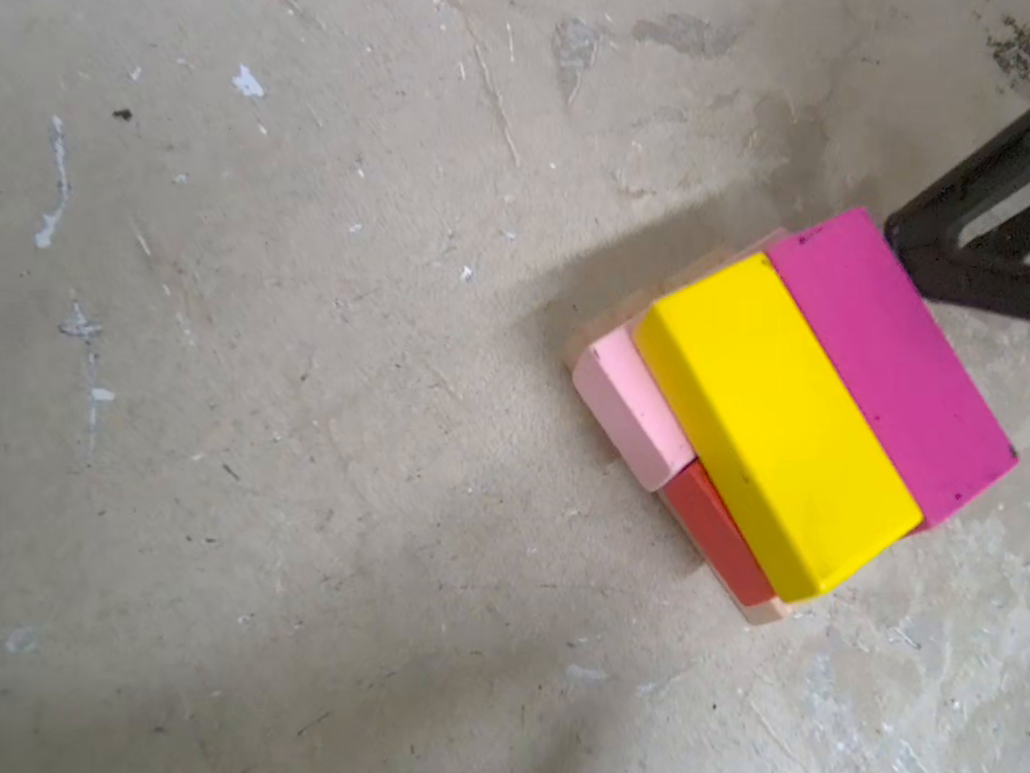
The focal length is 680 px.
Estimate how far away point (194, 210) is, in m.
0.151
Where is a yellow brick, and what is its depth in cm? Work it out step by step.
Position in the image: (820, 503)
Edge pixels: (692, 285), (858, 568)
Span in pixels = sqrt((858 - 692)^2 + (568 - 285)^2) = 328 px
Actual span: about 5.7 cm
Distance from the camera = focal length * actual span / span in pixels = 680 * 5.7 / 328 = 11.8 cm
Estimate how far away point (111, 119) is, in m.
0.151
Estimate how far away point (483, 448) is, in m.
0.154
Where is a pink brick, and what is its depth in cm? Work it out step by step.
Position in the image: (894, 360)
Edge pixels: (820, 226), (973, 499)
Span in pixels = sqrt((973 - 820)^2 + (499 - 226)^2) = 313 px
Actual span: about 6.0 cm
Distance from the camera = focal length * actual span / span in pixels = 680 * 6.0 / 313 = 13.0 cm
